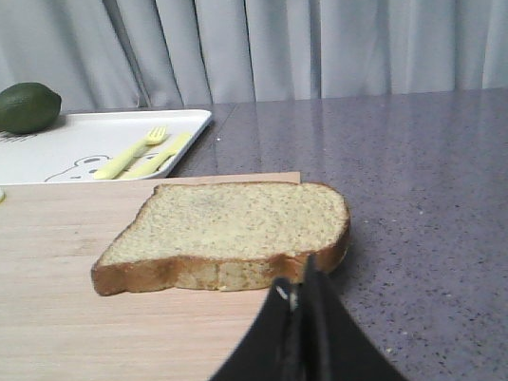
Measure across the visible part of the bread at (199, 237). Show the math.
True size ≈ 14.1 cm
Opposite edges: (113, 240), (348, 232)
Size in the image = √((348 − 113)² + (240 − 232)²) = 235 px
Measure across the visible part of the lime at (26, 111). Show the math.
True size ≈ 6.7 cm
Opposite edges: (26, 83), (26, 133)
Size in the image = 133 − 83 = 50 px
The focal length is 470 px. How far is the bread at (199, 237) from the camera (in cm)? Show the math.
Depth = focal length × true size ÷ size in the image = 470 × 14.1 ÷ 235 = 28.2 cm
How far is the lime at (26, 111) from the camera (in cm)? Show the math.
Depth = focal length × true size ÷ size in the image = 470 × 6.7 ÷ 50 = 63.0 cm
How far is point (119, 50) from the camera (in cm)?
72.9
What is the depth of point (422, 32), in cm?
70.6
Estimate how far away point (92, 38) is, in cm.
73.3
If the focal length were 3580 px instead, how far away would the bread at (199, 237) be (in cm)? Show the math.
Depth = focal length × true size ÷ size in the image = 3580 × 14.1 ÷ 235 = 214.8 cm
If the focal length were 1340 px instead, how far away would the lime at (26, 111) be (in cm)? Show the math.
Depth = focal length × true size ÷ size in the image = 1340 × 6.7 ÷ 50 = 179.6 cm
